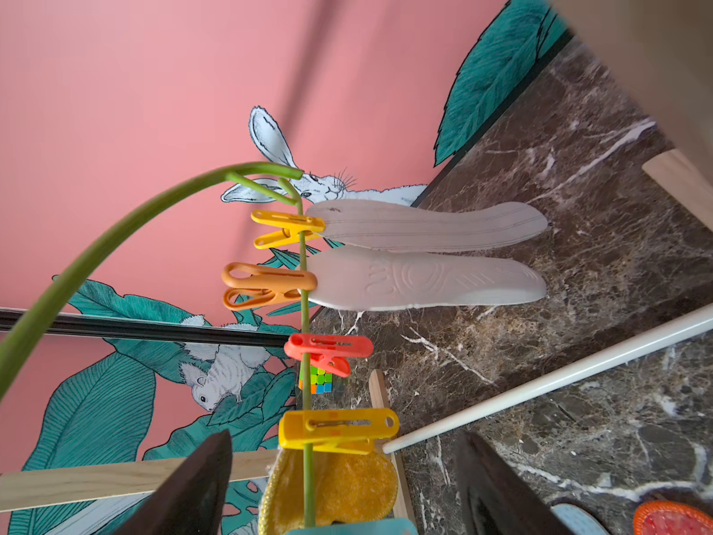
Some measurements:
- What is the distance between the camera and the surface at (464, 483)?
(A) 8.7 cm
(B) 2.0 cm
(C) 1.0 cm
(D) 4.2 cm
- (A) 8.7 cm
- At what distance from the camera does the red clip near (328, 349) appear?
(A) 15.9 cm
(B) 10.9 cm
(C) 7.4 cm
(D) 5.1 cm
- (A) 15.9 cm
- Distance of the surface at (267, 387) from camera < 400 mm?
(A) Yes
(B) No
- (B) No
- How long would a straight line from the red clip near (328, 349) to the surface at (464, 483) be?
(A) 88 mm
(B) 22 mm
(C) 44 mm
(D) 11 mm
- (A) 88 mm
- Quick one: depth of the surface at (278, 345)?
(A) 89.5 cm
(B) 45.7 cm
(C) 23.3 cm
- (A) 89.5 cm
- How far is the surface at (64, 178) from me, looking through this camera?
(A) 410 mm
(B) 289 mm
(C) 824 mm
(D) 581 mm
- (A) 410 mm
